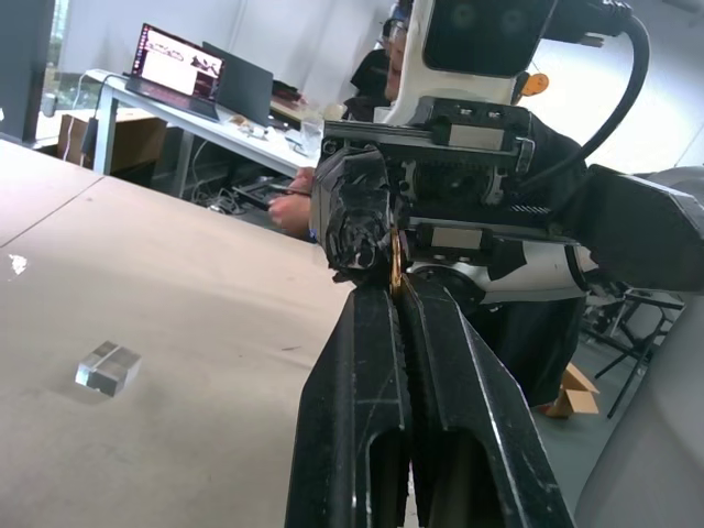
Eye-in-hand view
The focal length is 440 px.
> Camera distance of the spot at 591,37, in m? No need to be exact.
Approximately 0.16 m
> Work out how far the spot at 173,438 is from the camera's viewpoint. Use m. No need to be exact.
Approximately 0.29 m
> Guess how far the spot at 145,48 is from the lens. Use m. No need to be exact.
Approximately 1.38 m
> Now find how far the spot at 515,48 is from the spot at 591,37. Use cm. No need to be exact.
Approximately 4 cm
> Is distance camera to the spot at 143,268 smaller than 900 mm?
Yes
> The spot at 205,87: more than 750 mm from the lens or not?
Yes
